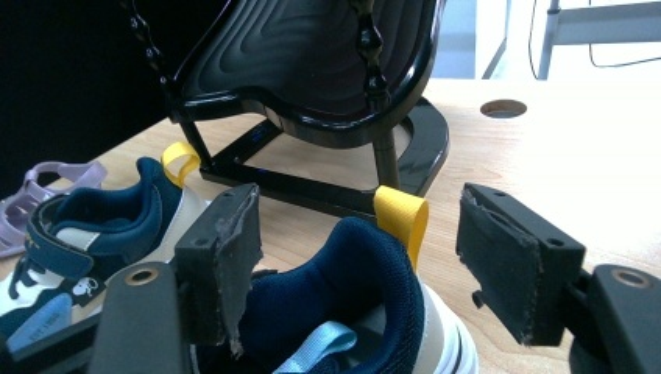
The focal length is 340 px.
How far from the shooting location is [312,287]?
166mm

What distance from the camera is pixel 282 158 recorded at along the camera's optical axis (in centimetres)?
41.6

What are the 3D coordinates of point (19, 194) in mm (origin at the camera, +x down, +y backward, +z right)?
(8, -363, -335)

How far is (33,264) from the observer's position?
0.23 metres

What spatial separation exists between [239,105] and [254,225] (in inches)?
9.12

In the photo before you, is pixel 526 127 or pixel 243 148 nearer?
pixel 526 127

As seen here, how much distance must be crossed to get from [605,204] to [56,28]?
1.32 meters

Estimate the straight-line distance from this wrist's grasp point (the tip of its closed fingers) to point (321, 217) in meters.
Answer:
0.20

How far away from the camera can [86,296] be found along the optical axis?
0.23 meters

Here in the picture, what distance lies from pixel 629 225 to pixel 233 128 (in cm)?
47.1

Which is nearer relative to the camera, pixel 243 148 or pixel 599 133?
pixel 599 133

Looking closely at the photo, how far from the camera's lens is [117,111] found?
114.6 centimetres

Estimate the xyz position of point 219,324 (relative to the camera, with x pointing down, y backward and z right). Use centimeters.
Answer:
(2.9, -7.0, -2.3)

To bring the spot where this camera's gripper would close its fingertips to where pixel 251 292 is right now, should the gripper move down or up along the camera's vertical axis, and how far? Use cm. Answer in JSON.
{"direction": "down", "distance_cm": 4.1}

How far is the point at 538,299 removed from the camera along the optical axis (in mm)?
70

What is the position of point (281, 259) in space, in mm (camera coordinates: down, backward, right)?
(61, -283, -40)

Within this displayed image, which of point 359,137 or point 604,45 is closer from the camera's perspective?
point 359,137

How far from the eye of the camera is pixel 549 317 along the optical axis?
71mm

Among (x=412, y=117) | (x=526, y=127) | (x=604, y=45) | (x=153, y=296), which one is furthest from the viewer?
(x=604, y=45)

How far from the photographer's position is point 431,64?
0.778 feet

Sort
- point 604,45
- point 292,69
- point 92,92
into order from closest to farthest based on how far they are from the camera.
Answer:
point 292,69, point 92,92, point 604,45

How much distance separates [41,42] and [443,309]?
1.27m

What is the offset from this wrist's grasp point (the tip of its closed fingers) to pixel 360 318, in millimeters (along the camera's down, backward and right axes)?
(62, -63, 7)

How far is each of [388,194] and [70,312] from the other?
0.24m

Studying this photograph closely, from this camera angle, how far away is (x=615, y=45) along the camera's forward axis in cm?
177.5

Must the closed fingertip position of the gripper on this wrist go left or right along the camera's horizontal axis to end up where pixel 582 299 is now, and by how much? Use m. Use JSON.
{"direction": "right", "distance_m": 0.040}

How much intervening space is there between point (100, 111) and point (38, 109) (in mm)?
160
